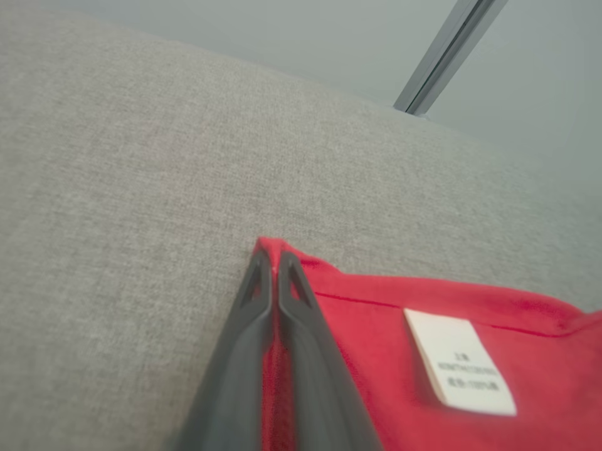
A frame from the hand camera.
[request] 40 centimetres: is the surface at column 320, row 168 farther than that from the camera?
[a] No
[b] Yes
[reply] a
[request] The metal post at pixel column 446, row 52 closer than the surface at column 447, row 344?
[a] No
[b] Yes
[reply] a
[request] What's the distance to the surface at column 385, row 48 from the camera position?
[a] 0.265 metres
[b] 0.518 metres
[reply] b
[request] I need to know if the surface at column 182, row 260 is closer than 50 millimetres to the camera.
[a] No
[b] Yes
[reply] a
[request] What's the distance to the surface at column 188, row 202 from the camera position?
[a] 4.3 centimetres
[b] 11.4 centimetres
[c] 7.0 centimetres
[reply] b
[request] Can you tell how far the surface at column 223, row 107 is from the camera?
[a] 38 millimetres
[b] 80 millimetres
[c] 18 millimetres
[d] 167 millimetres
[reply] d
